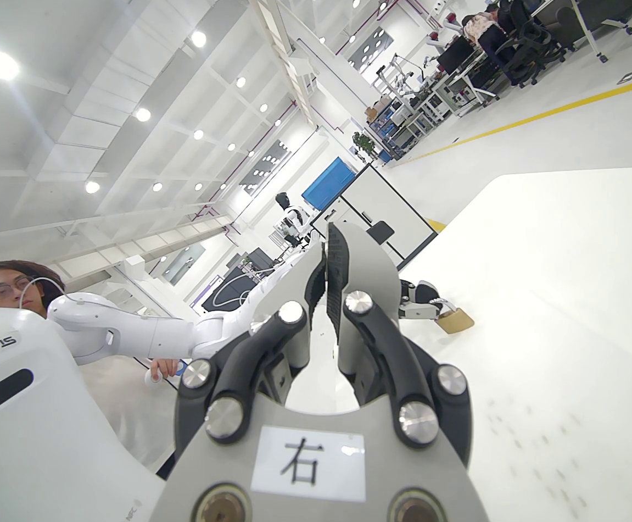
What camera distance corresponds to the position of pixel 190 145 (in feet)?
14.200

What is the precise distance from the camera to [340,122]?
18.021ft

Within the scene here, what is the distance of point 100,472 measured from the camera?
1.092 ft

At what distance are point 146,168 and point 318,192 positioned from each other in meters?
3.298

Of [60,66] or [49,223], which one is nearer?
[60,66]

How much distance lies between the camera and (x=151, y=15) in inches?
84.39

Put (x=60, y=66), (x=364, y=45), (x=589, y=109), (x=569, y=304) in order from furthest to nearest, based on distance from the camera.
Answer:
(x=364, y=45)
(x=60, y=66)
(x=589, y=109)
(x=569, y=304)

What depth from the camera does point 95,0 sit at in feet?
6.016

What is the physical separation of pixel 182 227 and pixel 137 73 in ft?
11.525

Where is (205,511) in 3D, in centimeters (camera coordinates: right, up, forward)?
(-2.0, -4.6, 4.7)

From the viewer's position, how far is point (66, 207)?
3214 mm

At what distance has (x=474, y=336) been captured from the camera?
0.351m

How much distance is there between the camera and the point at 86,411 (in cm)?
37.6

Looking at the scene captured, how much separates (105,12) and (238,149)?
3.570 m

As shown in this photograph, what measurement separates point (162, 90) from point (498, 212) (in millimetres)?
3992

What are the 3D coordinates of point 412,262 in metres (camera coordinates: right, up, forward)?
(0.245, -0.001, 0.662)

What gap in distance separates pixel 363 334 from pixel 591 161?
6.661 ft

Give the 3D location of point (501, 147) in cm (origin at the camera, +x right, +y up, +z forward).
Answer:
(175.7, 107.1, 236.4)

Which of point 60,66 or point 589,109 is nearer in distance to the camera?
point 589,109

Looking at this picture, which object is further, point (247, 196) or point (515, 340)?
point (247, 196)

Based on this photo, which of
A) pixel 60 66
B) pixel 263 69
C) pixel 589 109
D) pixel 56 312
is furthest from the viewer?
pixel 263 69

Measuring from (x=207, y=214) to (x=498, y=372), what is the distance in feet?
20.793

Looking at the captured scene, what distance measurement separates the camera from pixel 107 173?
335.4 cm
